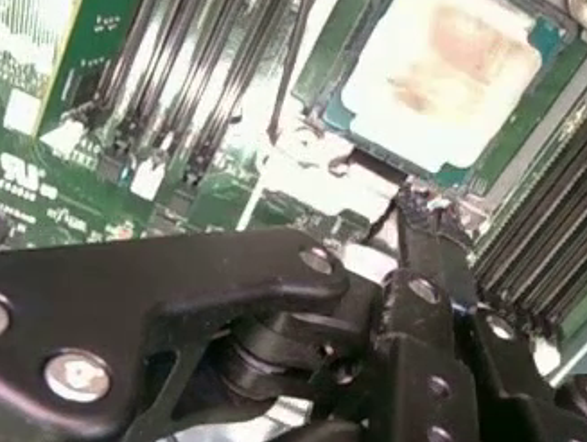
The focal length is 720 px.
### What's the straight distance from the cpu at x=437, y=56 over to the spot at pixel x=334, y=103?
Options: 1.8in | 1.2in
1.2in

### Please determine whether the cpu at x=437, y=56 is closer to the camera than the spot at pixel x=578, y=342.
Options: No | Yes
Yes

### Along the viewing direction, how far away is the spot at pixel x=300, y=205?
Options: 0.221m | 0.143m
0.221m

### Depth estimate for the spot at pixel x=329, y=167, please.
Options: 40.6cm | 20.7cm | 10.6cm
20.7cm

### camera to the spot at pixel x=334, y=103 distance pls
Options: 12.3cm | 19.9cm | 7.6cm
19.9cm

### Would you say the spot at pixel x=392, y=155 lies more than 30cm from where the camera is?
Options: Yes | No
No

